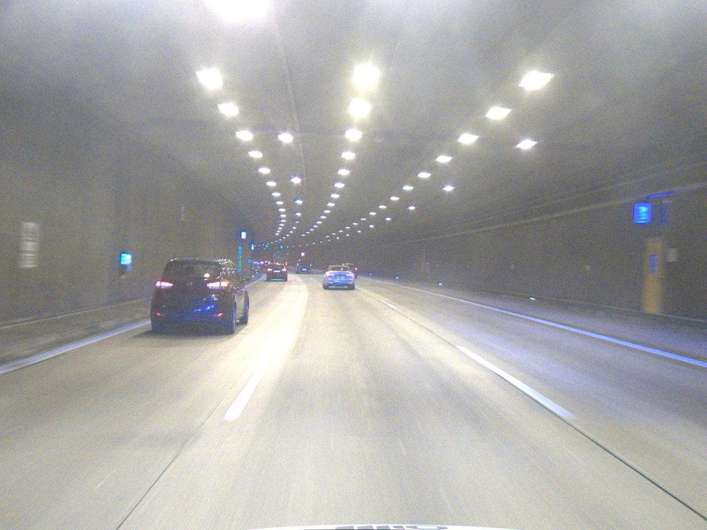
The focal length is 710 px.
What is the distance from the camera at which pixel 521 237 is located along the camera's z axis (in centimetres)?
3595

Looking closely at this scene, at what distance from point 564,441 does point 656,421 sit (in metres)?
1.39

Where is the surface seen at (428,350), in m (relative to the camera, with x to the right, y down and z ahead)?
(1.35, 1.48, 12.94)

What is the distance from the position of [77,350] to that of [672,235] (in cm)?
1644

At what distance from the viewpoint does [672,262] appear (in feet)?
67.5

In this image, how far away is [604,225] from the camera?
2554 cm

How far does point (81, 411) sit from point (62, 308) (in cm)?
994

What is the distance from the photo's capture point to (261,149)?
24.1m

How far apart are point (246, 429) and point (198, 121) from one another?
14.4 metres

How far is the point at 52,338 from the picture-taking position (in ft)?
44.1

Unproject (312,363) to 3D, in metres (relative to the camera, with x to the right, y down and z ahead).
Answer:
(-0.63, 1.44, 11.02)

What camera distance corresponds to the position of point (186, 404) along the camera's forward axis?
777 centimetres

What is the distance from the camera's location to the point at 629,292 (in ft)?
77.0

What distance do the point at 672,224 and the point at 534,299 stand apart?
32.8ft

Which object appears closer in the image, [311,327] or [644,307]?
[311,327]

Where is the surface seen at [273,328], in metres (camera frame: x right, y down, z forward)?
(-1.89, 1.42, 16.83)

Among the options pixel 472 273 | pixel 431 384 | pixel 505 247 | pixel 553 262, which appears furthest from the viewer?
pixel 472 273

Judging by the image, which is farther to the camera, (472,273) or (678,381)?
(472,273)

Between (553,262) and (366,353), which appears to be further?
(553,262)

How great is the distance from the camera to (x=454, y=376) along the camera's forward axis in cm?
1000

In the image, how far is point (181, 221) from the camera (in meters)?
30.4

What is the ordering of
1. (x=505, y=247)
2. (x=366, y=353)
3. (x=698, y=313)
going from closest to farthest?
(x=366, y=353)
(x=698, y=313)
(x=505, y=247)

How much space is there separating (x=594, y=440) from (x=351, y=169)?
71.7 feet
